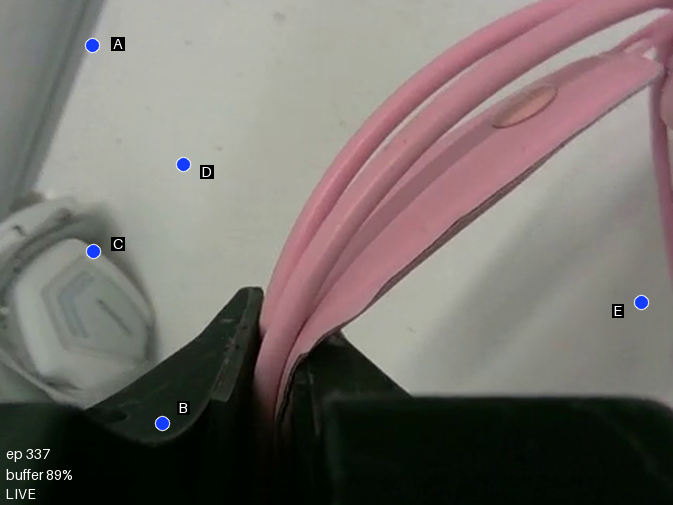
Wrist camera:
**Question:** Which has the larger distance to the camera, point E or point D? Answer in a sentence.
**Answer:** When point E and point D are compared by camera distance, the farther is point D.

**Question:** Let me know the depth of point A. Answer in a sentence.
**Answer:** Point A has a depth from the camera of 48 centimetres.

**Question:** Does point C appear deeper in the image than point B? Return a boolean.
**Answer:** True

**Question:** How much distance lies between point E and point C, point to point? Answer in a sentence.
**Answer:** The distance of point E from point C is about 36 centimetres.

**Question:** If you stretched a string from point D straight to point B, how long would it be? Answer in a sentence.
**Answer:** distance from point D to point B is roughly 39 centimetres

